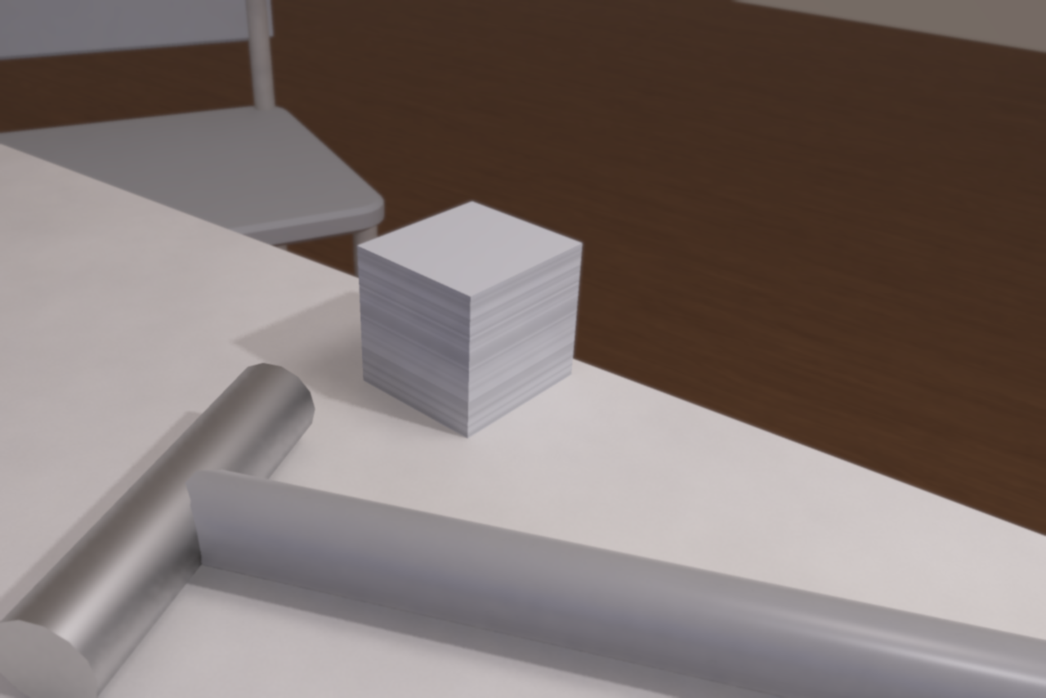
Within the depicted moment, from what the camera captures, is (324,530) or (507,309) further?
(507,309)

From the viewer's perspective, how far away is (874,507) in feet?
0.972

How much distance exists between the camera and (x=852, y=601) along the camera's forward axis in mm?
228

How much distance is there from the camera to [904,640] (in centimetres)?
21.7

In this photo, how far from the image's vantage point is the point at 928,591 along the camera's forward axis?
26.6 centimetres

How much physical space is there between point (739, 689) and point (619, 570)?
0.135 ft

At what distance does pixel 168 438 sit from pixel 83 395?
0.041 metres

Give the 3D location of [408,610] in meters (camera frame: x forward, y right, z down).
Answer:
(0.242, -0.028, 0.064)

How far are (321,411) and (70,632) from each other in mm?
127

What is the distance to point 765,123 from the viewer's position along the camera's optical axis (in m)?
2.987

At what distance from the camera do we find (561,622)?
0.753 feet

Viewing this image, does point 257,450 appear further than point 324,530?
Yes

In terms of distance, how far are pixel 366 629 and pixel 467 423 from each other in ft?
0.280

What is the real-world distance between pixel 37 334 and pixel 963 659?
0.318 meters

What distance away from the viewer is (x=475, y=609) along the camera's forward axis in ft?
0.768

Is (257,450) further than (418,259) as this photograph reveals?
No

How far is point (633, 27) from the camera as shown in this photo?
402.4 centimetres

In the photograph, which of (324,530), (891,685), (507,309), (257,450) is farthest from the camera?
(507,309)

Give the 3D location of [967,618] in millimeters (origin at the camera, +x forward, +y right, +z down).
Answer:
(258, 116, 70)

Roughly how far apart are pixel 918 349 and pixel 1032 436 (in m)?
0.286

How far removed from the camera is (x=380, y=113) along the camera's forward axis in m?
2.900

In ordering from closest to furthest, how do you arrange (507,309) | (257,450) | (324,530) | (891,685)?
(891,685) < (324,530) < (257,450) < (507,309)

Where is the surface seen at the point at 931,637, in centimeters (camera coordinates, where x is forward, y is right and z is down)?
(21.7, 9.0, 6.4)
